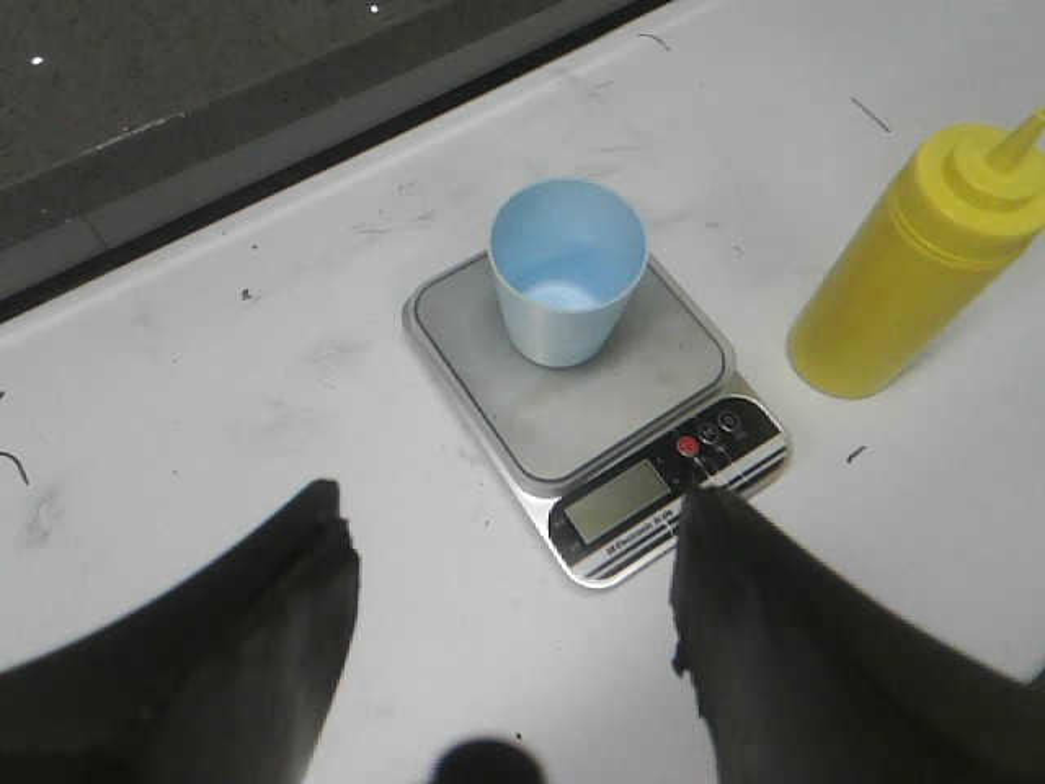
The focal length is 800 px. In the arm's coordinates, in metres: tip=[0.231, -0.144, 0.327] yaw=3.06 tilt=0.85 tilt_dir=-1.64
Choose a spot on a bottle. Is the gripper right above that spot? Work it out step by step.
Bottle: pixel (959, 213)
Spot straight below the gripper: (506, 735)
Offset right in the picture: about 0.180 m
Offset up in the picture: about 0.187 m
Picture right, in the arm's axes = (cos(yaw), sin(yaw)) = (cos(3.06), sin(3.06)) = (-0.997, 0.082)
Picture up, in the arm's axes = (-sin(yaw), cos(yaw)) = (-0.082, -0.997)
Move = offset right * picture right + offset up * picture up = 0.180 * (-0.997, 0.082) + 0.187 * (-0.082, -0.997) = (-0.195, -0.172) m
New position = tip + move = (0.231, -0.144) + (-0.195, -0.172) = (0.036, -0.316) m
Length of the move = sqrt((-0.195)^2 + (-0.172)^2) = 0.260 m
Lined up (within 0.02 m)? 0.260 >= 0.02, so no
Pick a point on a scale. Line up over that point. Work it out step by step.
Scale: pixel (600, 441)
Spot straight below the gripper: (506, 735)
Offset right in the picture: about 0.045 m
Offset up in the picture: about 0.135 m
Picture right, in the arm's axes = (cos(yaw), sin(yaw)) = (cos(3.06), sin(3.06)) = (-0.997, 0.082)
Picture up, in the arm's axes = (-sin(yaw), cos(yaw)) = (-0.082, -0.997)
Move = offset right * picture right + offset up * picture up = 0.045 * (-0.997, 0.082) + 0.135 * (-0.082, -0.997) = (-0.056, -0.131) m
New position = tip + move = (0.231, -0.144) + (-0.056, -0.131) = (0.175, -0.275) m
Length of the move = sqrt((-0.056)^2 + (-0.131)^2) = 0.142 m
Lined up to begin with (within 0.02 m)? 0.142 >= 0.02, so no
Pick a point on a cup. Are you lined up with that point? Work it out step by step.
Cup: pixel (567, 240)
Spot straight below the gripper: (506, 735)
Offset right in the picture: about 0.024 m
Offset up in the picture: about 0.221 m
Picture right, in the arm's axes = (cos(yaw), sin(yaw)) = (cos(3.06), sin(3.06)) = (-0.997, 0.082)
Picture up, in the arm's axes = (-sin(yaw), cos(yaw)) = (-0.082, -0.997)
Move = offset right * picture right + offset up * picture up = 0.024 * (-0.997, 0.082) + 0.221 * (-0.082, -0.997) = (-0.042, -0.218) m
New position = tip + move = (0.231, -0.144) + (-0.042, -0.218) = (0.189, -0.362) m
Length of the move = sqrt((-0.042)^2 + (-0.218)^2) = 0.222 m
Lined up (within 0.02 m)? 0.222 >= 0.02, so no
